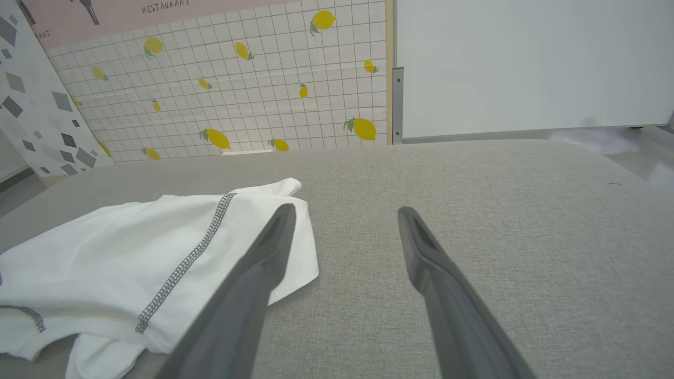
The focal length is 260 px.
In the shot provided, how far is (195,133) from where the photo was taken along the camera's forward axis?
102.4 cm

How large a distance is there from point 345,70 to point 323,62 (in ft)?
0.249

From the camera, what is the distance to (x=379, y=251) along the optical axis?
25.5 centimetres

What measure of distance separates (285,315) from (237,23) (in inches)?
35.02

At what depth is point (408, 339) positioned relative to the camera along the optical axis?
189 millimetres

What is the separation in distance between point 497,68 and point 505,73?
40 mm

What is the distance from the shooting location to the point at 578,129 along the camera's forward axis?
1.045 metres

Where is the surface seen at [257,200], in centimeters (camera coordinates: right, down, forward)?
(-7.1, 0.9, 22.9)

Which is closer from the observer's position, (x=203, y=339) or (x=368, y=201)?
(x=203, y=339)

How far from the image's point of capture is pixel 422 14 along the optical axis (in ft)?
2.829

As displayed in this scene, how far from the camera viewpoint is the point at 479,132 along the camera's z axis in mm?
1085

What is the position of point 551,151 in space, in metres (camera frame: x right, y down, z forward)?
(0.334, -0.060, 0.398)

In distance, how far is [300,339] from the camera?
7.81 inches

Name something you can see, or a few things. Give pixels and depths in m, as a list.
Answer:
- white panel (527,63): 0.922 m
- garment (131,252): 0.206 m

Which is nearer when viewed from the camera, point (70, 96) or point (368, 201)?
point (368, 201)

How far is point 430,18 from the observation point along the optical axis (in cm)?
86.7

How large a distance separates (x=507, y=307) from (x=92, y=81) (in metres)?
1.378

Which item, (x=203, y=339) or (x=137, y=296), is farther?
(x=137, y=296)
